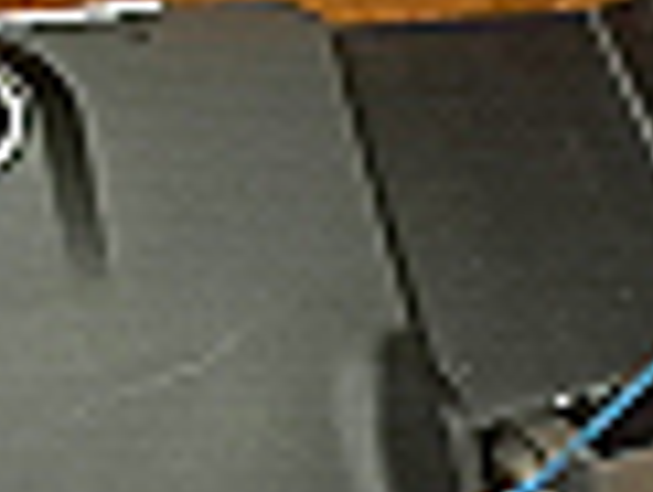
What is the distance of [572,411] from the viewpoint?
39.0 cm

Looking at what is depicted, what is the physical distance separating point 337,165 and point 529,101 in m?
0.14

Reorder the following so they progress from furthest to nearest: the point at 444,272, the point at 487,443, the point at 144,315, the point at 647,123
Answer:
the point at 647,123 → the point at 444,272 → the point at 144,315 → the point at 487,443

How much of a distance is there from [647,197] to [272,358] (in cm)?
23.4

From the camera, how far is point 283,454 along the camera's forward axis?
0.41 meters

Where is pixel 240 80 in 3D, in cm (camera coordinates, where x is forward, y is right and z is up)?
(47.8, -3.8, 7.7)

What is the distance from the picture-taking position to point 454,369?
0.46 metres

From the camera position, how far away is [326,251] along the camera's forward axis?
446 millimetres

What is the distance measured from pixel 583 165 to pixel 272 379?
0.720 ft

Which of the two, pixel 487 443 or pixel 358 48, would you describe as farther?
pixel 358 48

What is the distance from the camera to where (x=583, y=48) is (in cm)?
57.0

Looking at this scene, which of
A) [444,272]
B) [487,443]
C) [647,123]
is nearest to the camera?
[487,443]

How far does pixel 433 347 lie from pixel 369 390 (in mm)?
57

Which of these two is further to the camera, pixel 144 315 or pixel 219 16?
pixel 219 16

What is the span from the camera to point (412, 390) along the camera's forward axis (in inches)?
16.09

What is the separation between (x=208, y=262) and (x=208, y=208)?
26 millimetres

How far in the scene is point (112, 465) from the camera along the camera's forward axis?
15.82 inches

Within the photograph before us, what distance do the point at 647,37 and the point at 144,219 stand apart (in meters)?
0.30

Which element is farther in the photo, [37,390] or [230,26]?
[230,26]

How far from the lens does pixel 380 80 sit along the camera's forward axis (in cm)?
53.5

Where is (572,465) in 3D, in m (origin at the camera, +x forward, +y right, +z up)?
(0.331, 0.087, -0.078)

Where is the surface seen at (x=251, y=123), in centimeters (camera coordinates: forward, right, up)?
(46.9, -3.3, 5.6)

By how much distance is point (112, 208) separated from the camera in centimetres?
44.5
